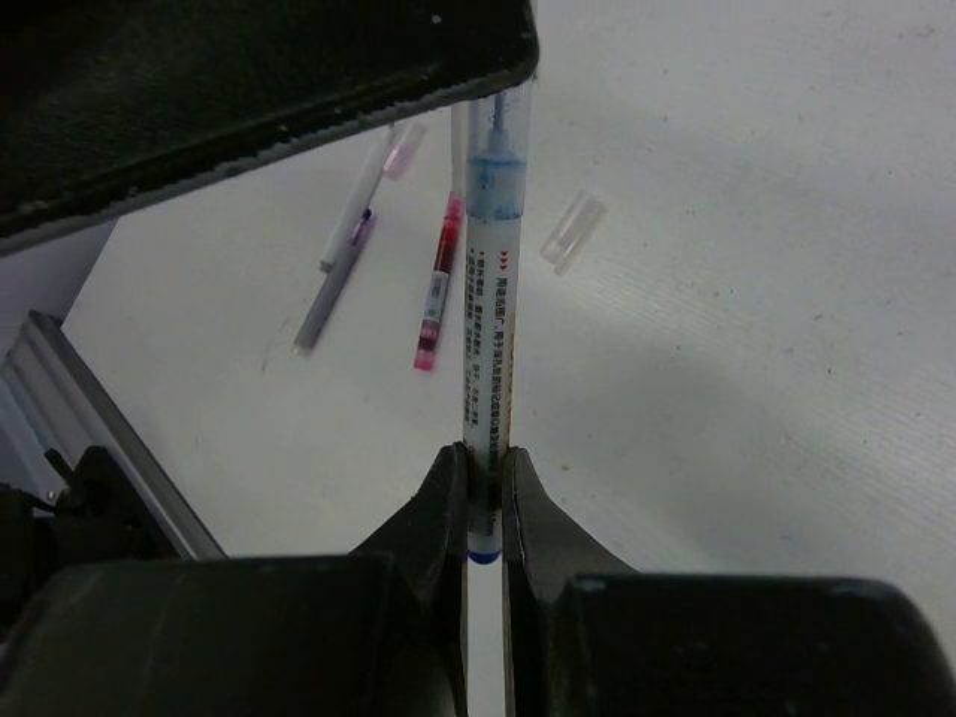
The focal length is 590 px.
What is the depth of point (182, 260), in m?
0.475
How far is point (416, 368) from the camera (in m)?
0.347
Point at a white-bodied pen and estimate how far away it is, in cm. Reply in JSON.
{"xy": [360, 197], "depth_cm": 38.6}
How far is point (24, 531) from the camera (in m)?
0.338
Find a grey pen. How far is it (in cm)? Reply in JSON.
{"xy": [317, 317], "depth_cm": 38.4}
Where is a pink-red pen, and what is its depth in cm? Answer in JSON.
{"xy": [429, 332], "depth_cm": 34.0}
